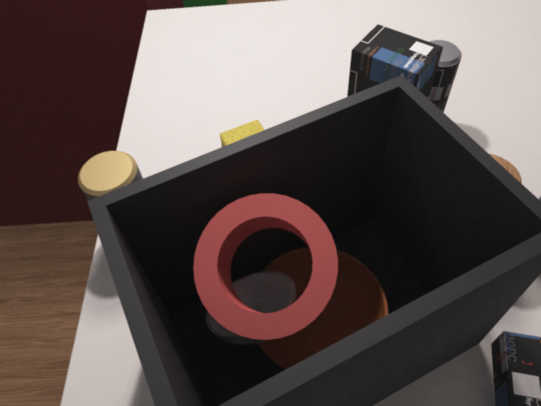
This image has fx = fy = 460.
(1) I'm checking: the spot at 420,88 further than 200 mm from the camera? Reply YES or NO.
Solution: YES
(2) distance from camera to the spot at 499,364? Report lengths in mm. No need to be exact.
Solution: 465
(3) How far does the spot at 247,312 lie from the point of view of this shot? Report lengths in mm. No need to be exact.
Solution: 356
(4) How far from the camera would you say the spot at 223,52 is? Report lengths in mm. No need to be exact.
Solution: 832
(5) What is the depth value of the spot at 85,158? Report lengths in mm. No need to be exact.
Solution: 1447
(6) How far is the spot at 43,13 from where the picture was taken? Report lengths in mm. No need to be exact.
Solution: 1055
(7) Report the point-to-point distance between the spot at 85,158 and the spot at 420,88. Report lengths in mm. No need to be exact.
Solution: 1172
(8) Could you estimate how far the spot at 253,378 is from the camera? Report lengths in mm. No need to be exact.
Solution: 488
